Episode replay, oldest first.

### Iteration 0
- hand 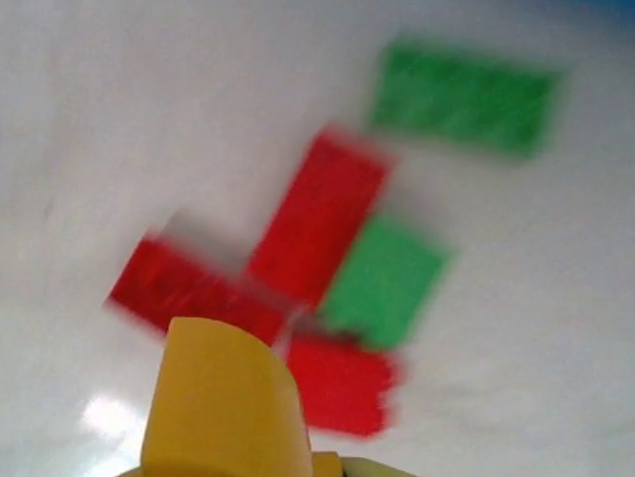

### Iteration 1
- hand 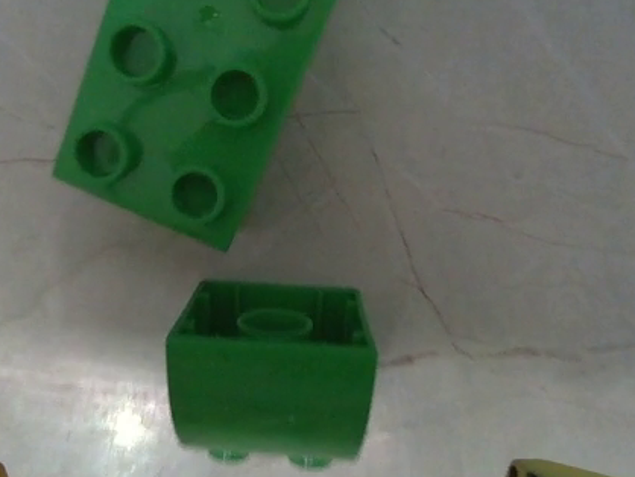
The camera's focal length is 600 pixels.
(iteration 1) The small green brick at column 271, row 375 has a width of 0.031 m.
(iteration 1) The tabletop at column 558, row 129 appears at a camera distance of 0.105 m.
